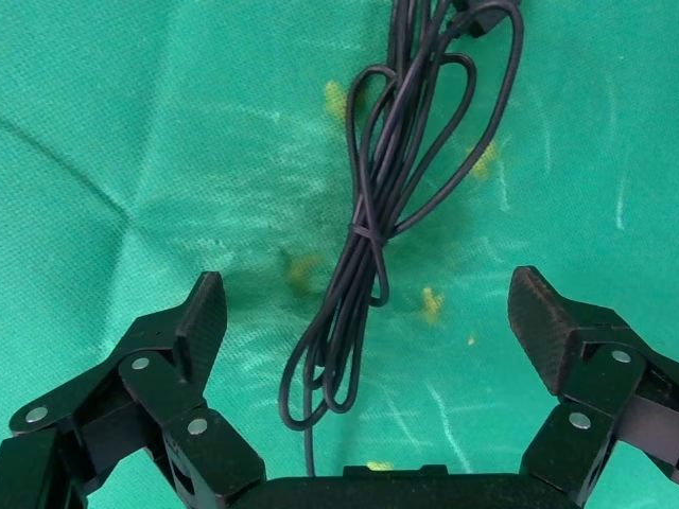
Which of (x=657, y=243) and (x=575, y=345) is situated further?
(x=657, y=243)

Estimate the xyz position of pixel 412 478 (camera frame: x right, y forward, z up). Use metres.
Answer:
(0.011, 0.068, -0.033)

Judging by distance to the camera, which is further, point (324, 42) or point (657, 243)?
point (657, 243)

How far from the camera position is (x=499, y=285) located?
0.188 meters

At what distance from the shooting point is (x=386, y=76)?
0.487ft

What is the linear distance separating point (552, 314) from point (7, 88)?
16.2cm

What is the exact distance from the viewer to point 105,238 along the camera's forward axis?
146mm

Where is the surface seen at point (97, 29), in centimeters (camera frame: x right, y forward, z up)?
(-6.9, 13.1, 6.4)

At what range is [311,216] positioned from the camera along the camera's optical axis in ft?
0.525

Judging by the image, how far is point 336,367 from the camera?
6.48 inches

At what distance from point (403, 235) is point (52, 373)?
0.130 m

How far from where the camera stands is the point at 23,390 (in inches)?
6.00

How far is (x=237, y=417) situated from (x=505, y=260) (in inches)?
4.78

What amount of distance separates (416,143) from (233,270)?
74mm

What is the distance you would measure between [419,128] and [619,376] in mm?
91

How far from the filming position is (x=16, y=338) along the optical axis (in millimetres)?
147

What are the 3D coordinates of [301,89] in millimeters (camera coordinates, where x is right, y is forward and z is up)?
(-12, 148, 53)

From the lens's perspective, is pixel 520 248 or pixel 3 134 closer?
pixel 3 134

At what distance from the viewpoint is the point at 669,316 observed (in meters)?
0.216

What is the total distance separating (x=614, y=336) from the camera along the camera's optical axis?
10.9 centimetres

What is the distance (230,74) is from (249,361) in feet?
0.323
